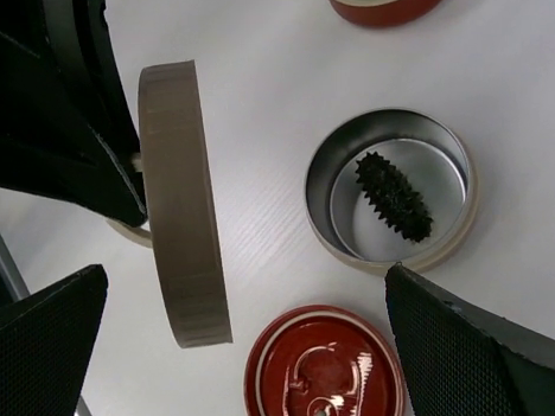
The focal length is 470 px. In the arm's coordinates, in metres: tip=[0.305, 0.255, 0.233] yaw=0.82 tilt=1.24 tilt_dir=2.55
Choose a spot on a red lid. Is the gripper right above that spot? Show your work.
Red lid: at (324, 397)
Where the gripper would land: (372, 323)
Error right in the image: about -0.040 m
Error up in the image: about -0.051 m
Image right, in the arm's axes = (cos(yaw), sin(yaw)) = (cos(0.82), sin(0.82)) = (0.682, 0.731)
Image up, in the arm's axes = (-sin(yaw), cos(yaw)) = (-0.731, 0.682)
Move = error right * image right + error up * image up = -0.040 * (0.682, 0.731) + (-0.051) * (-0.731, 0.682) = (0.010, -0.064) m
Goal = tip + move = (0.305, 0.255) + (0.010, -0.064) = (0.315, 0.191) m
Length of the move = sqrt(0.010^2 + (-0.064)^2) = 0.065 m
Lined up (within 0.02 m)? 0.065 >= 0.02, so no
